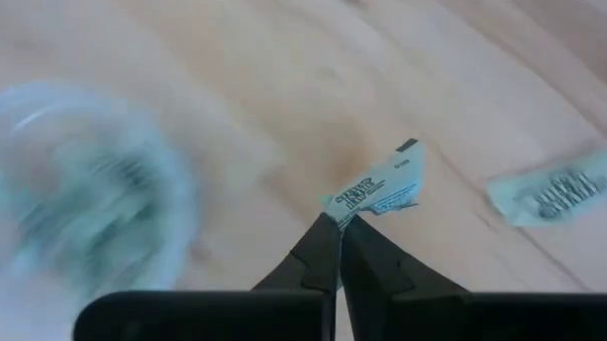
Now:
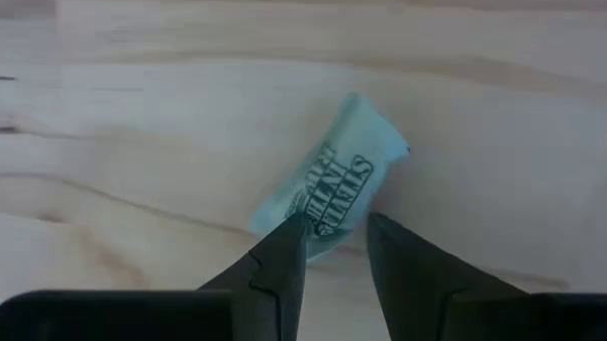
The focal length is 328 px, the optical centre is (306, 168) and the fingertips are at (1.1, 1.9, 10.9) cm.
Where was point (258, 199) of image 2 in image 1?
[502, 172]
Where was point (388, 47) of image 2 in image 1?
out of view
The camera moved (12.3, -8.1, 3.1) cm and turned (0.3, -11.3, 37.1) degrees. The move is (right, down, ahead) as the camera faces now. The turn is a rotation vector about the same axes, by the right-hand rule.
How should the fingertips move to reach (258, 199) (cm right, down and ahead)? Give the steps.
Same point in image 1: (502, 172)
Lens distortion: small
With the camera's turn undone = (502, 172) rotated by (-0.3, 11.3, -37.1) degrees = (553, 16)
Parallax in x = 553 − 258 = 295 px
Pixels from centre = 553 − 306 = 247 px
Depth = (focal length × move right − pixels from centre × move ahead) / parallax = (328 × 12.3 − 247 × 3.1) / 295 = (4034.4 − 765.7) / 295 = 3268.7 / 295 = 11.1 cm
Right of the camera = (x − centre x) × depth / focal length = (258 − 306) × 11.1 / 328 = -1.6 cm
Down from the camera = (y − centre y) × depth / focal length = (199 − 168) × 11.1 / 328 = 1.0 cm
From the fingertips = (right, down, depth) − fingertips = (-1.6, 1.0, 11.1) − (1.1, 1.9, 10.9) = (-2.7, -0.9, 0.2) cm
Between the fingers? maybe
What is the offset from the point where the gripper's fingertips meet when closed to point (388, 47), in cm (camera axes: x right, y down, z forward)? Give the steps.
Same point in image 1: out of view, so can't triangulate
Depth by eye ≈ 9.7 cm
Right of the camera = (x − centre x) × depth / focal length = (388 − 306) × 9.7 / 328 = 2.4 cm
Down from the camera = (y − centre y) × depth / focal length = (47 − 168) × 9.7 / 328 = -3.6 cm
From the fingertips = (right, down, depth) − fingertips = (2.4, -3.6, 9.7) − (1.1, 1.9, 10.9) = (1.3, -5.5, -1.2) cm
Between the fingers? no
